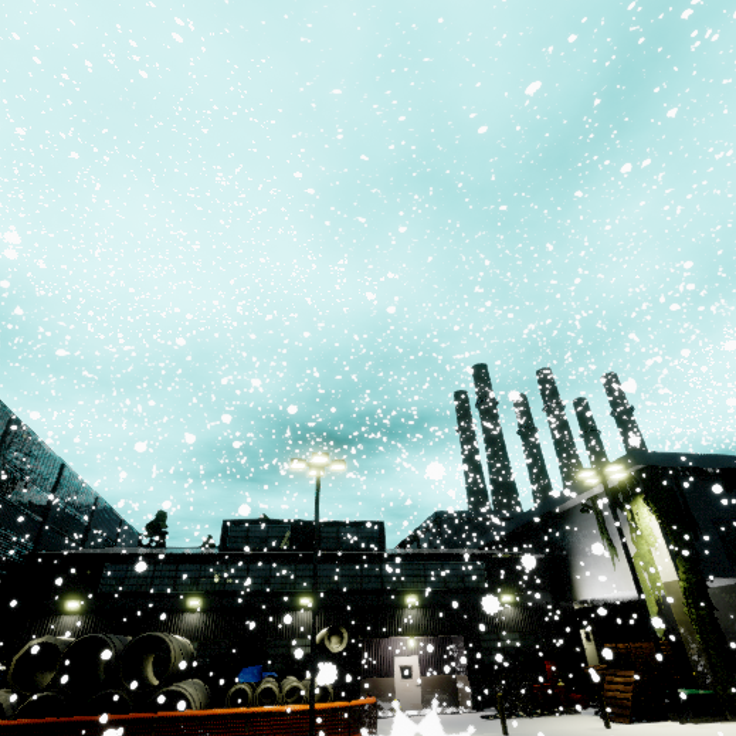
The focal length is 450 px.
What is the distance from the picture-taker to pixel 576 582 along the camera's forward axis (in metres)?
28.0

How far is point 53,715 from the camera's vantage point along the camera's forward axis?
18.9 metres

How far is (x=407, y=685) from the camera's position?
2526 centimetres

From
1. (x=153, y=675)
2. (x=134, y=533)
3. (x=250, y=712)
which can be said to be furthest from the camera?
(x=134, y=533)

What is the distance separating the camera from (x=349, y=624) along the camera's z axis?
84.0 ft

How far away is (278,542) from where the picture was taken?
30117mm

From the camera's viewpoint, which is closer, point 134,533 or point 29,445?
point 29,445

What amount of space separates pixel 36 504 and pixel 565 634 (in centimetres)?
3494

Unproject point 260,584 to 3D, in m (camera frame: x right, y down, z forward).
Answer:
(-6.13, 12.29, 25.94)

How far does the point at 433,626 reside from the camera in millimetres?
26338

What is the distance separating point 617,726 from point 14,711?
22.5m

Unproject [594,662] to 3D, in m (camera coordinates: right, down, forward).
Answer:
(15.62, 20.33, 31.97)

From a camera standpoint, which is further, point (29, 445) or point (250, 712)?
point (29, 445)

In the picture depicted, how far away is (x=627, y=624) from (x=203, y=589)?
25983 mm

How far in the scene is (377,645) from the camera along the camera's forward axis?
27.1m

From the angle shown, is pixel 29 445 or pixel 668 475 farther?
pixel 29 445

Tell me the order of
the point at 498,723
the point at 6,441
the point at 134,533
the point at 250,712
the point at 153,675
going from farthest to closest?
1. the point at 134,533
2. the point at 6,441
3. the point at 153,675
4. the point at 498,723
5. the point at 250,712

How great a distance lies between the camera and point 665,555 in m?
21.1

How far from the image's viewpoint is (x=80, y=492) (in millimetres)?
36630

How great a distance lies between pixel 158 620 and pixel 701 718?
24581 mm

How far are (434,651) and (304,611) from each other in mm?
8433

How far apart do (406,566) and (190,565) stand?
12558mm

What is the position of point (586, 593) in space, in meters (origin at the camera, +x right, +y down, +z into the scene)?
(12.76, 13.19, 27.03)
